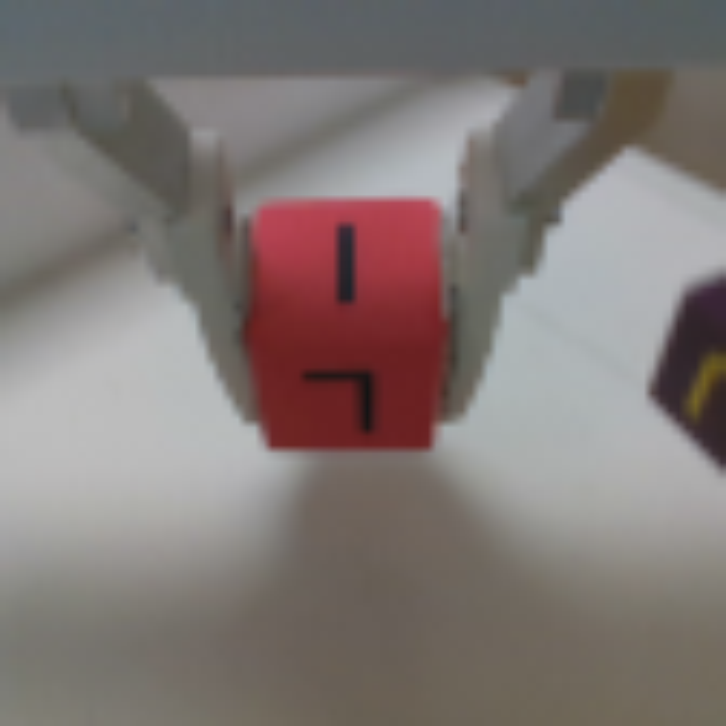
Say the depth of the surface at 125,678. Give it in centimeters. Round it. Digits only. 18
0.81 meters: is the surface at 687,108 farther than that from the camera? No.
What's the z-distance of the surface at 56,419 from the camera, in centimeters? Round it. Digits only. 22
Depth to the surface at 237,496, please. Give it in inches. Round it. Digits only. 8
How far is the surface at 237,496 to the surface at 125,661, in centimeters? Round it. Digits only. 4
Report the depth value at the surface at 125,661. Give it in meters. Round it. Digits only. 0.18
